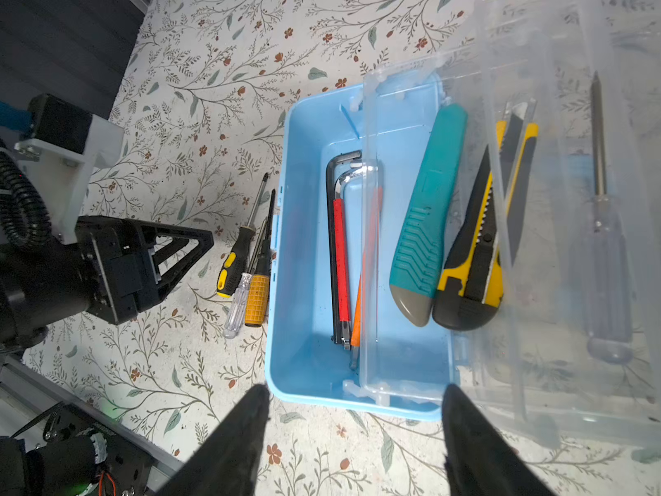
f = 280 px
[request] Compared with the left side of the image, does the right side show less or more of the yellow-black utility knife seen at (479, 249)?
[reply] More.
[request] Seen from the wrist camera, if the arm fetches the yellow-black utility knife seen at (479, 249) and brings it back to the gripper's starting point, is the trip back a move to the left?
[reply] Yes.
